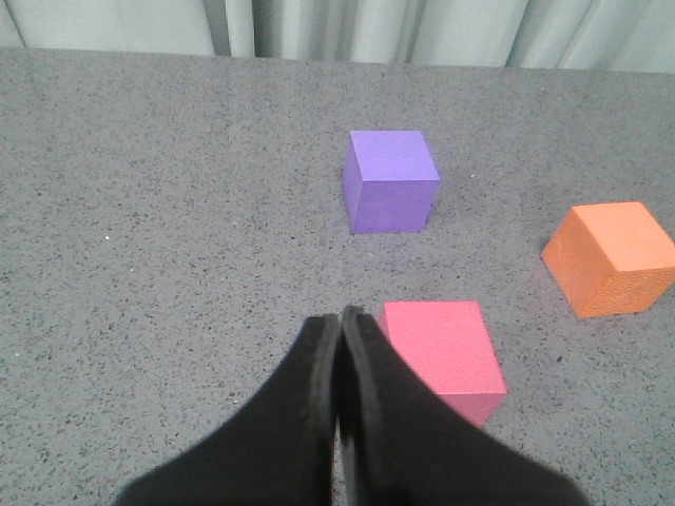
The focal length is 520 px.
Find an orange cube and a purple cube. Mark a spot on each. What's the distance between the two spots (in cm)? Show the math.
Orange cube: pixel (613, 257), depth ≈ 35.4 cm
Purple cube: pixel (390, 181), depth ≈ 38.7 cm
Offset in the image plane ≈ 15.7 cm
Depth offset = 38.7 - 35.4 = 3.3 cm
Straight-line distance = √(offset in the image plane² + depth offset²) = √(15.7² + 3.3²) = 16.0 cm
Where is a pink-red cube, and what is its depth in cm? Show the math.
Position in the image: (443, 354)
Opposite edges: (411, 301), (503, 397)
Size in the image = √((503 - 411)² + (397 - 301)²) = 133 px
Actual size ≈ 7.2 cm
Distance = focal length · actual size / size in the image = 520 · 7.2 / 133 = 28.2 cm
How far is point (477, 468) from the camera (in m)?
0.062
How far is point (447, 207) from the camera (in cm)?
45.9
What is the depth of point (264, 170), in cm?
46.6
